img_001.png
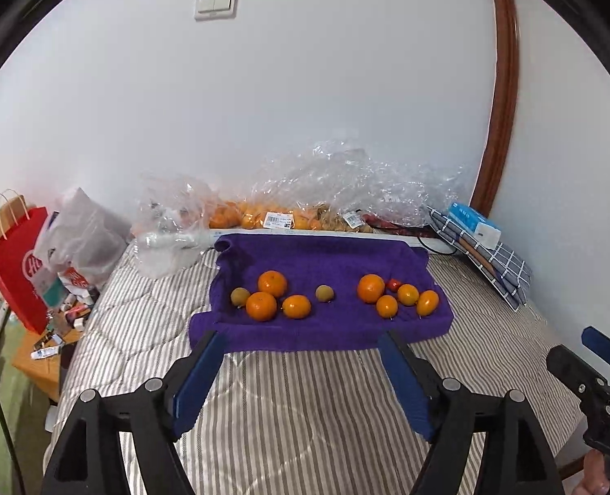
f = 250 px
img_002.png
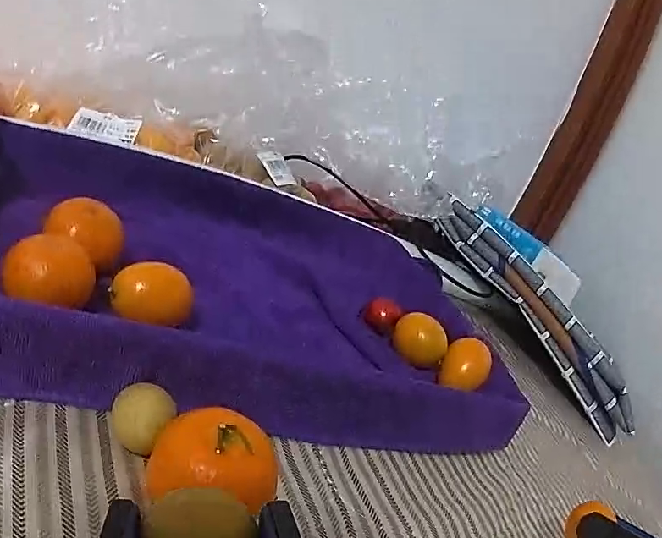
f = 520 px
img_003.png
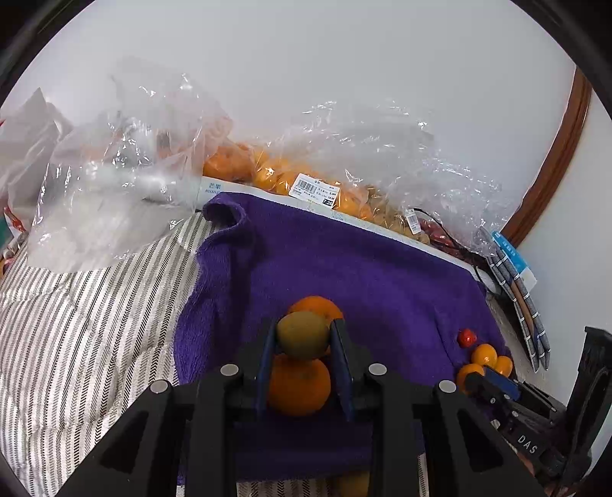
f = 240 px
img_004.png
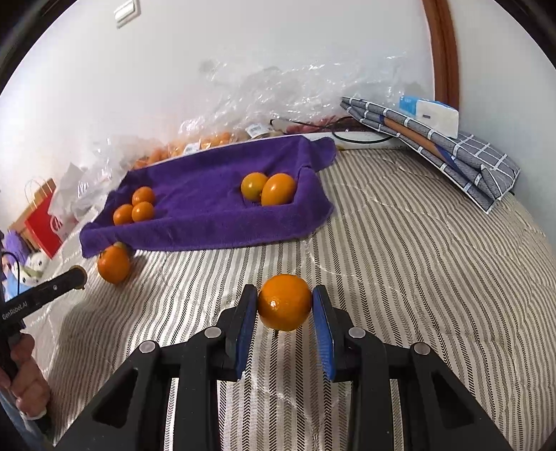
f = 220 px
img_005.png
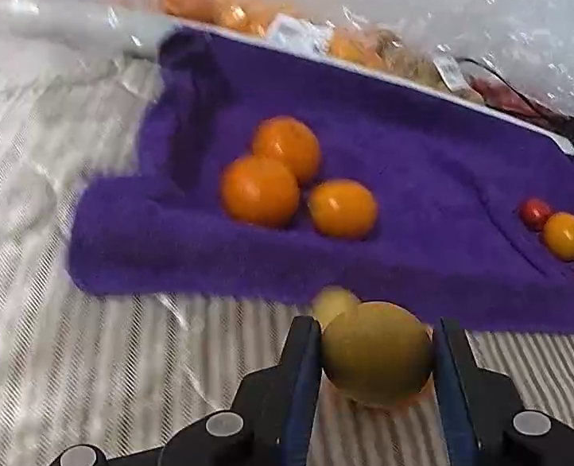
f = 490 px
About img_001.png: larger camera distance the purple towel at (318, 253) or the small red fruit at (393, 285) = The purple towel.
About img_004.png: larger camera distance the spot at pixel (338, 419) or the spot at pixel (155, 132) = The spot at pixel (155, 132).
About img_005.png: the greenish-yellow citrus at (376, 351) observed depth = 111 millimetres.
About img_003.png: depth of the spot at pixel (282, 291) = 187 millimetres.
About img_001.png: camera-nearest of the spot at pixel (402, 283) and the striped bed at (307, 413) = The striped bed at (307, 413).
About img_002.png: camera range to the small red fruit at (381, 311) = 335 millimetres.
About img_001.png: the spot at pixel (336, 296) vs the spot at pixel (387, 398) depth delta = 131 millimetres.
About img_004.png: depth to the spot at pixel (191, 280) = 185 millimetres.
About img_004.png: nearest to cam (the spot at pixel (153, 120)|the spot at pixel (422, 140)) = The spot at pixel (422, 140).
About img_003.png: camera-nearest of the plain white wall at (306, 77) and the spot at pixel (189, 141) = The spot at pixel (189, 141).
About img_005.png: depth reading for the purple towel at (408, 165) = 353 millimetres.
